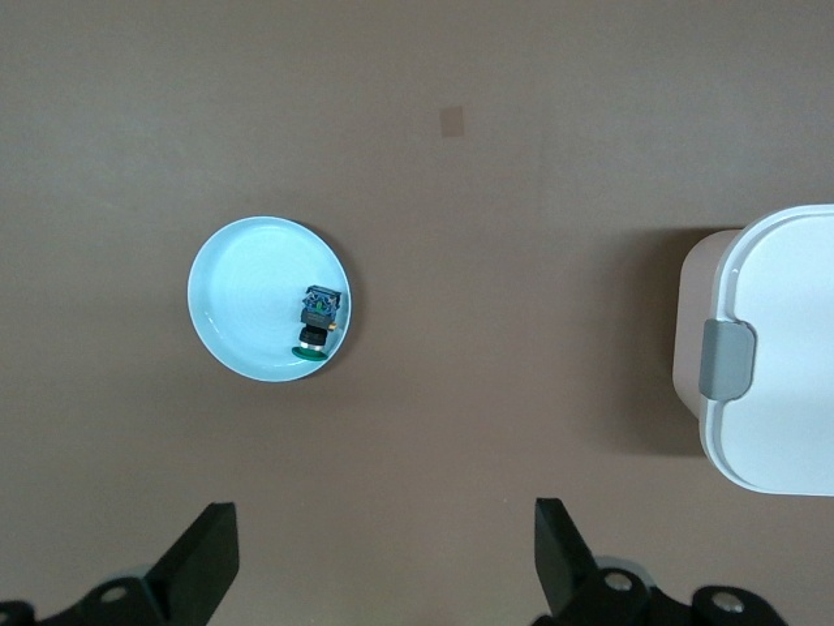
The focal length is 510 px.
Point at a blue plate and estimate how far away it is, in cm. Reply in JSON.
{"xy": [253, 273], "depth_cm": 56.9}
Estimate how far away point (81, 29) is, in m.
0.533
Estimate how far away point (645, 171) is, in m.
0.518
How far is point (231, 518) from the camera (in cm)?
14.5
